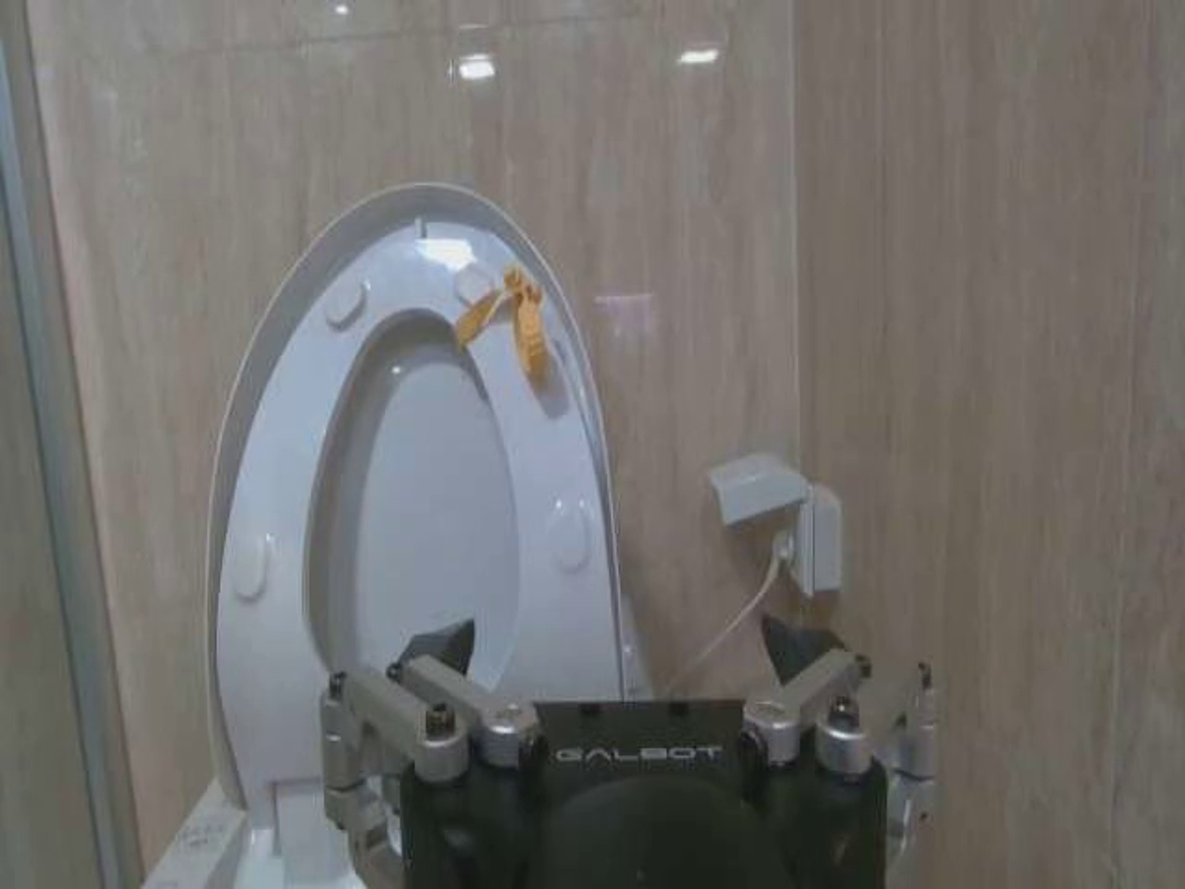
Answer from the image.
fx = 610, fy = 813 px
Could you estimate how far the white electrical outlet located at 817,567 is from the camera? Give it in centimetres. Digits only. 77
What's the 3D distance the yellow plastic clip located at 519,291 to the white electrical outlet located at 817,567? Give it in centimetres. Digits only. 47
